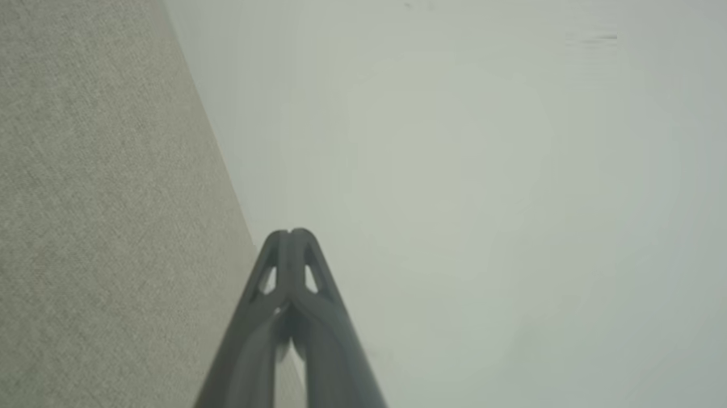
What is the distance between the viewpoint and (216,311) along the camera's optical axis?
0.978 ft

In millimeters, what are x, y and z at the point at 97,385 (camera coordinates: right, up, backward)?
(-130, -90, -174)

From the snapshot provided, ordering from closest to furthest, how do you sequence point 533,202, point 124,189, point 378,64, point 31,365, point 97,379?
point 31,365 → point 97,379 → point 124,189 → point 378,64 → point 533,202

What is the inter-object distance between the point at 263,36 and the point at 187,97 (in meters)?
0.226

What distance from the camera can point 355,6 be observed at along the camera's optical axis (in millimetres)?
485

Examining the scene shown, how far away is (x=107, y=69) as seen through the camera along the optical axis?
0.683 ft

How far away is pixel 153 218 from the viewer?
0.770 ft

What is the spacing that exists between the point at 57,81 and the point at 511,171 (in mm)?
530

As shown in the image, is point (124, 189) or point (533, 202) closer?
point (124, 189)

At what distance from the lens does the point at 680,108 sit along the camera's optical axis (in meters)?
0.597

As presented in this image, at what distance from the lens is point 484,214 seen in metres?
0.583

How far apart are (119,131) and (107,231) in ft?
0.199

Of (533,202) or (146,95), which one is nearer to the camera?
(146,95)

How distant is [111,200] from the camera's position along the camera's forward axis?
19.8 centimetres

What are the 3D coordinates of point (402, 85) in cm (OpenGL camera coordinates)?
(4.8, 14.9, -50.7)

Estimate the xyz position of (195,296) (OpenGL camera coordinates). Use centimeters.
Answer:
(-12.1, -6.7, -27.2)

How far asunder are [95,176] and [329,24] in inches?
14.81

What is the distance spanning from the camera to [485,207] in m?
0.580

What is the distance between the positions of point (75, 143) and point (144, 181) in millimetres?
55

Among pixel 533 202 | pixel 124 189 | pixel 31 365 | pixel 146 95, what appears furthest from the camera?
pixel 533 202

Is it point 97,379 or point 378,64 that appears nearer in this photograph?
point 97,379

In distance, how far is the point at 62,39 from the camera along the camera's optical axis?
176 millimetres

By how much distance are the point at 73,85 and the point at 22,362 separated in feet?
0.434
